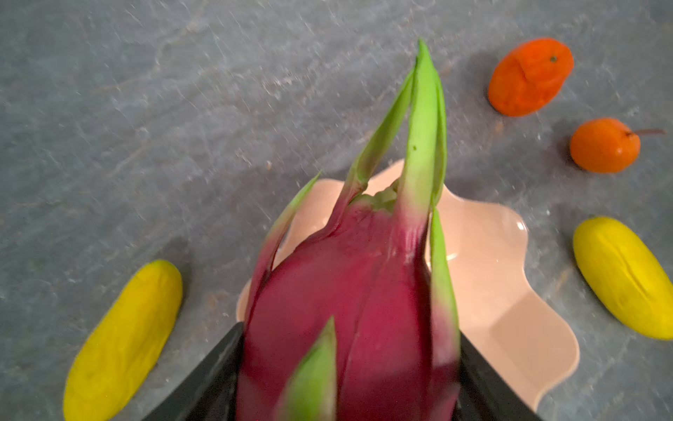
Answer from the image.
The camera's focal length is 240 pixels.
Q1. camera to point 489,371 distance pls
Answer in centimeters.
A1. 6.8

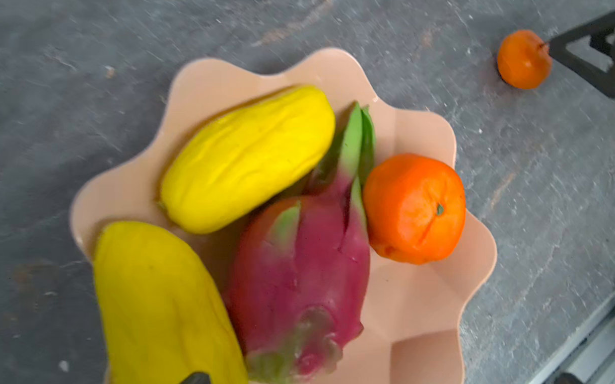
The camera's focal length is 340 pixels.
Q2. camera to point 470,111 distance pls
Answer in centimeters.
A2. 34.2

